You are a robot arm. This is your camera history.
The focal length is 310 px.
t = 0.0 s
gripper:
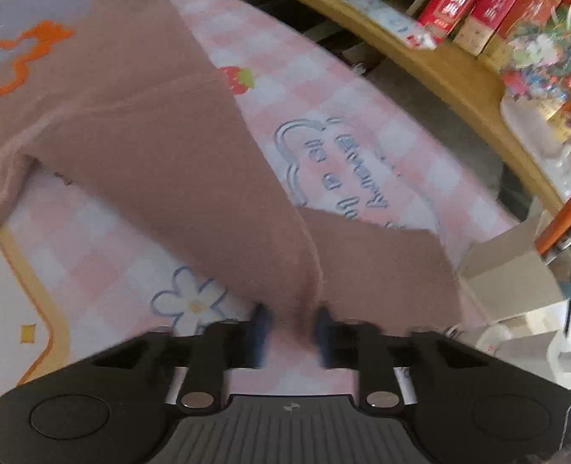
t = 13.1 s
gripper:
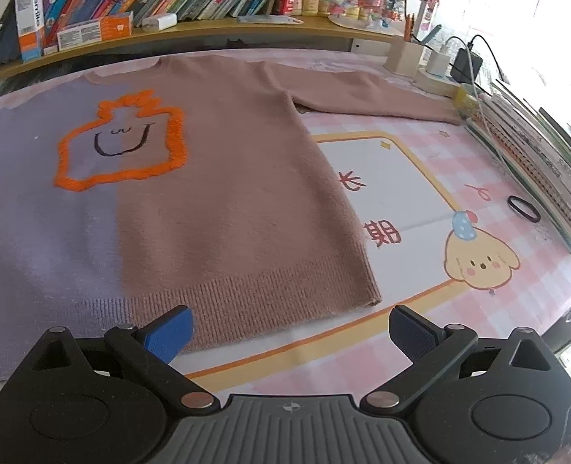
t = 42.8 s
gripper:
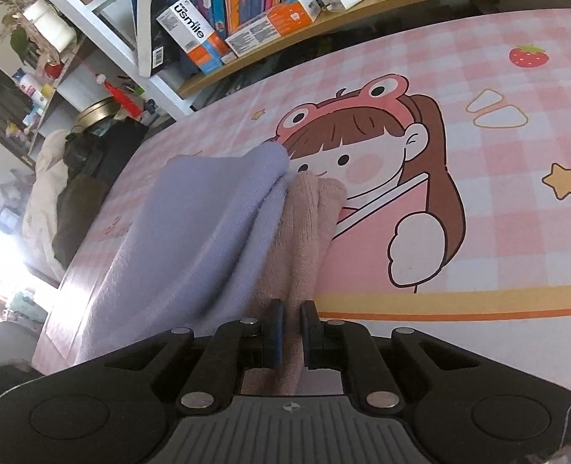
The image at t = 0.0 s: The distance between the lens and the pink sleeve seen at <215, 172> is 0.173 m.
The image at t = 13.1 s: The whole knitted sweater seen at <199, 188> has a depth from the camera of 0.243 m.
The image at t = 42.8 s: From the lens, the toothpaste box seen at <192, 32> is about 0.418 m away.
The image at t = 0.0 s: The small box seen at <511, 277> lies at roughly 0.161 m from the camera.
